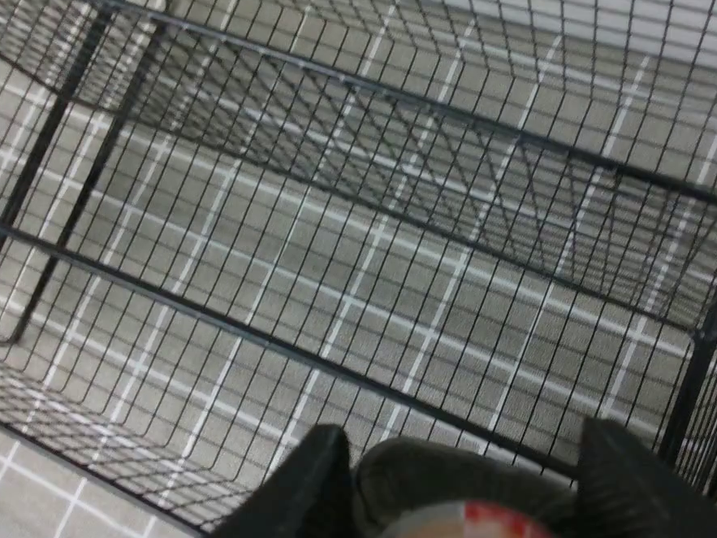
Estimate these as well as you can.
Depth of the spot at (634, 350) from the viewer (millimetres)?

around 355 millimetres

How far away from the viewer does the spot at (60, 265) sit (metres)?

around 0.442 metres

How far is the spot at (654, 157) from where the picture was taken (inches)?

around 14.8 inches

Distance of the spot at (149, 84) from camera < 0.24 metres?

no

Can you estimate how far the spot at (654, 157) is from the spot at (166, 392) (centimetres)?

around 28.7 centimetres

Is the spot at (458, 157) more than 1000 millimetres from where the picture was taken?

no

